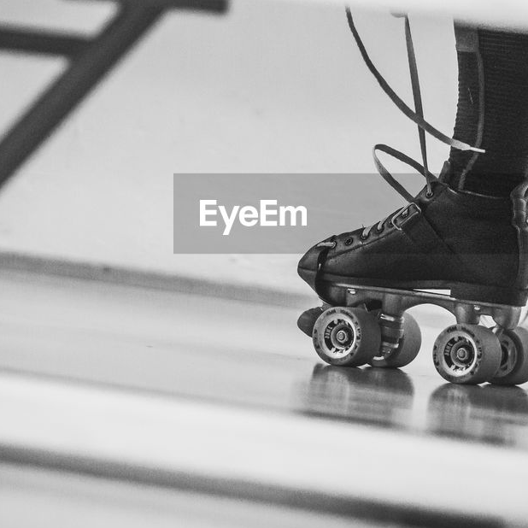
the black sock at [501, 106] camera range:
62.0 inches
